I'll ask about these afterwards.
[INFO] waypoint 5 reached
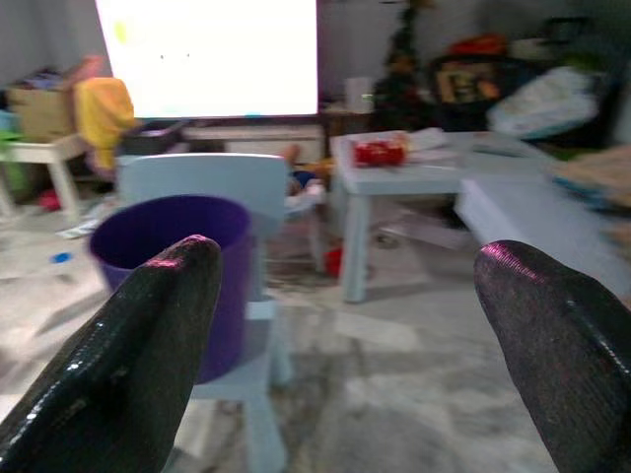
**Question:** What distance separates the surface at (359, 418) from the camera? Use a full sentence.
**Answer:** The distance between the lens and the surface at (359, 418) is 986 mm.

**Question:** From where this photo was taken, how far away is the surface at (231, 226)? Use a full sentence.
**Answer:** From the viewpoint of this photo, the surface at (231, 226) is 835 mm away.

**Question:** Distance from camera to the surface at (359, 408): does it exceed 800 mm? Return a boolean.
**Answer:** true

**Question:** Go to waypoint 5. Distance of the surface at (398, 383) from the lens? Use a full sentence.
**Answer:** The surface at (398, 383) sits 1074 mm from the camera.

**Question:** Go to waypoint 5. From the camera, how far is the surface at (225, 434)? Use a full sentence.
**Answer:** The camera sees the surface at (225, 434) at a depth of 963 mm.

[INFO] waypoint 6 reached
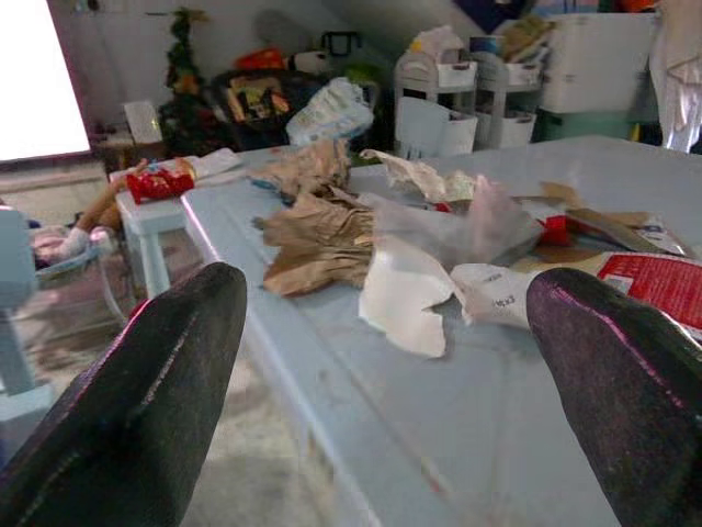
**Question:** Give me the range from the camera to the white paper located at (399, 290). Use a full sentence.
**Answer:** The camera sees the white paper located at (399, 290) at a depth of 301 mm.

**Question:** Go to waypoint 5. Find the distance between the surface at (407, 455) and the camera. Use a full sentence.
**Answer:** The surface at (407, 455) has a depth from the camera of 901 mm.

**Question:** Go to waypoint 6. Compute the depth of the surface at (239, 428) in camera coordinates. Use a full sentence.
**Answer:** From where the picture was taken, the surface at (239, 428) is about 1099 mm away.

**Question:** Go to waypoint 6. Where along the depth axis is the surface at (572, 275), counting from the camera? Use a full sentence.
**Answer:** The depth at the surface at (572, 275) is 91 mm.

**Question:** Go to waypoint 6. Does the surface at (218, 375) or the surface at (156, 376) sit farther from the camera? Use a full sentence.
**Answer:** When the surface at (218, 375) and the surface at (156, 376) are compared by camera distance, the farther is the surface at (218, 375).

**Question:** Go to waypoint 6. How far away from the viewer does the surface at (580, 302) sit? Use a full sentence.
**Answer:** Seen from the camera, the surface at (580, 302) lies at a depth of 82 mm.

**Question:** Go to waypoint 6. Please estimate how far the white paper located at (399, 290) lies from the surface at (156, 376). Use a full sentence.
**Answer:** The surface at (156, 376) lies at a distance from the white paper located at (399, 290) of about 248 mm.

